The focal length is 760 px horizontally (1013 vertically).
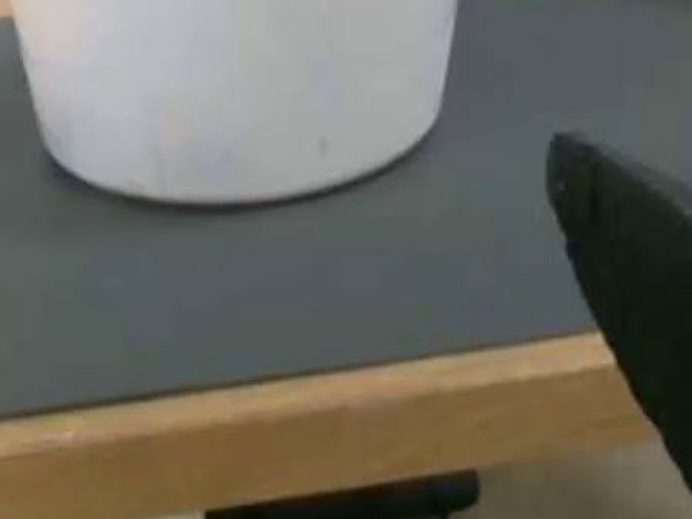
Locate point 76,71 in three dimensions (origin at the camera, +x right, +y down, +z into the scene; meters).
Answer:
(-0.099, -0.052, 0.263)

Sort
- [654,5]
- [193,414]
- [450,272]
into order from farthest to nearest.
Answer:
[654,5]
[450,272]
[193,414]

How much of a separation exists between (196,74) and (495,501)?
118.5cm

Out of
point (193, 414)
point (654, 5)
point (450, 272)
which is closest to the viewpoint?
point (193, 414)

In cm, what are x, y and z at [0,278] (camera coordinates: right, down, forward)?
(-12.2, 0.6, 25.1)

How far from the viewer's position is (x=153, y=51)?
0.824 feet

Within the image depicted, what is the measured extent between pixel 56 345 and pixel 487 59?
276 mm

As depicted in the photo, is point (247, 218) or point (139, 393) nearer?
point (139, 393)

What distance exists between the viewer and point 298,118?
0.28m

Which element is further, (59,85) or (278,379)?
(59,85)

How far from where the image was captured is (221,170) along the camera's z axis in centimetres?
27.6

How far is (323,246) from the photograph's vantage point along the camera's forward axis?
27.2 cm

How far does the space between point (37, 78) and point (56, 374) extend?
11.4 centimetres

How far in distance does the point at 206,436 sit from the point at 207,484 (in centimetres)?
1.4

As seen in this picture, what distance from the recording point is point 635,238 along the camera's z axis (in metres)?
0.11

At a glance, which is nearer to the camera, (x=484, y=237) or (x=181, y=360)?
(x=181, y=360)

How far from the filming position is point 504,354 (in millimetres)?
234

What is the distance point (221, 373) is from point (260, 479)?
26 mm

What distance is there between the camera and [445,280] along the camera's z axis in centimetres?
25.7

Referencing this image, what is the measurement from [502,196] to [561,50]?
15.9 cm

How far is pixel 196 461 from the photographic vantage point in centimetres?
21.4

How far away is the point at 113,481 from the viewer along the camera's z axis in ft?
0.69

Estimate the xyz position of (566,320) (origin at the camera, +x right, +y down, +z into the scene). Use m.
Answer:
(0.064, 0.013, 0.244)
